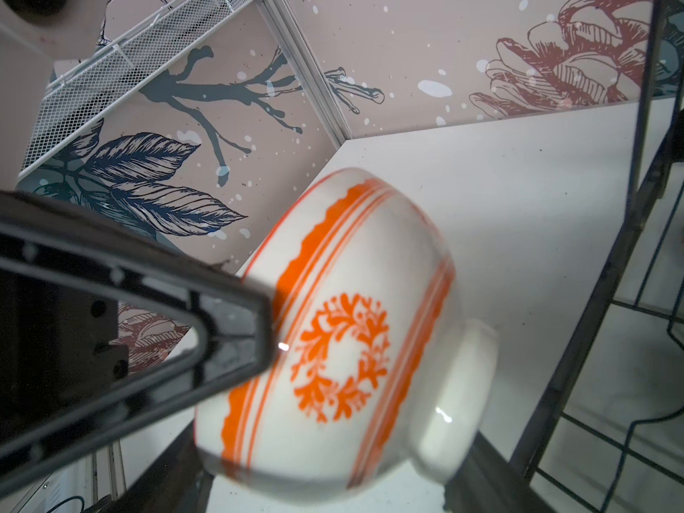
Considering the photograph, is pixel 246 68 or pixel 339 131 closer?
pixel 246 68

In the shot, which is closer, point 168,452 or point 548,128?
point 168,452

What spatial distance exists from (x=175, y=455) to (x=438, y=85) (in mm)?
607

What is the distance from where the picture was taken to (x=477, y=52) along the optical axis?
455 mm

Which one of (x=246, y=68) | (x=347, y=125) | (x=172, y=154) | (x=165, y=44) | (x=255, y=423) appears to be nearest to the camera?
(x=255, y=423)

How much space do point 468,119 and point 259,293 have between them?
58.8 centimetres

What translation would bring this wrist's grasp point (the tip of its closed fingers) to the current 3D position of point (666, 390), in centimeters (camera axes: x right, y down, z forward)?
(21.5, 3.2, 10.2)

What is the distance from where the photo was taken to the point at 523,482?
0.066m

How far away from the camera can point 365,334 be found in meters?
0.065

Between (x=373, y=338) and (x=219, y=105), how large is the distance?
24.90 inches

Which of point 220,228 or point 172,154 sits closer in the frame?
point 172,154

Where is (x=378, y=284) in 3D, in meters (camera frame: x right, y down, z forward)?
(0.008, 0.006, 0.068)

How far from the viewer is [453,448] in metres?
0.069

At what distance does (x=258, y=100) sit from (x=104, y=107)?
286 millimetres

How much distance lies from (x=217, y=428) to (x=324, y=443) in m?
0.025

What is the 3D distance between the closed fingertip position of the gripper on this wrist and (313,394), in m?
0.040

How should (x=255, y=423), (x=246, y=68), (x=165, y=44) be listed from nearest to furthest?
(x=255, y=423) → (x=165, y=44) → (x=246, y=68)

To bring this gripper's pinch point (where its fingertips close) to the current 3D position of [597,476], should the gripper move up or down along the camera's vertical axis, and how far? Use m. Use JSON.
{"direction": "down", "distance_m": 0.080}

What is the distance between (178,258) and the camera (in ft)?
0.207

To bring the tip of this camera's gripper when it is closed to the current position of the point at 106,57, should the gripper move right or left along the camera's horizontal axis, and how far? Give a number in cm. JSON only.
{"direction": "left", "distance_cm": 34.4}

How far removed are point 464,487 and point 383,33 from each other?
0.616 m

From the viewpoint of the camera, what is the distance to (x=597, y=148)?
0.341m

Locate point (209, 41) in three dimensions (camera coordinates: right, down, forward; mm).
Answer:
(-251, -378, 527)

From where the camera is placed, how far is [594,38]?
1.215 feet

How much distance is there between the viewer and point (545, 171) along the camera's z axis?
0.358m

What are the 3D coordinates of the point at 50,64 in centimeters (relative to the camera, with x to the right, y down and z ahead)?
(-9.2, -5.6, 8.6)

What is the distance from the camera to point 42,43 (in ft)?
0.261
